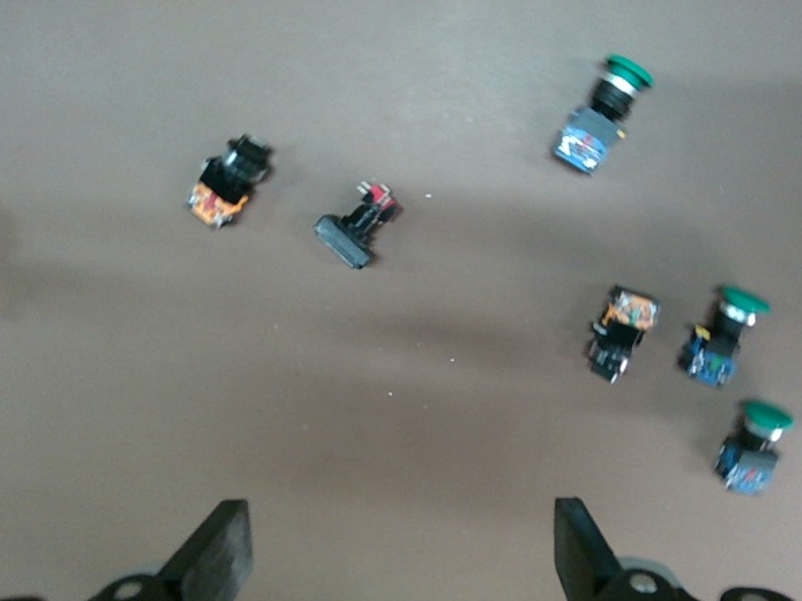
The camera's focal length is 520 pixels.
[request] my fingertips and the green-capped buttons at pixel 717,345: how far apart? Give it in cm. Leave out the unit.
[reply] 35.2
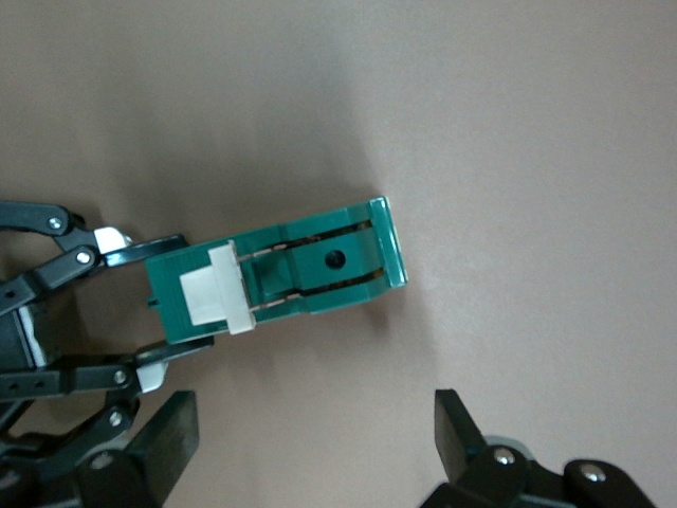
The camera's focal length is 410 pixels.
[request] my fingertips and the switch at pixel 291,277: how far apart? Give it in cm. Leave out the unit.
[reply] 5.6
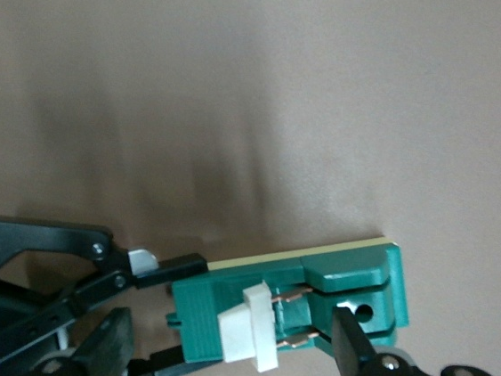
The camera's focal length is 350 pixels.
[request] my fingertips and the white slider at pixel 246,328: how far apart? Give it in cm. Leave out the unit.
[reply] 1.1
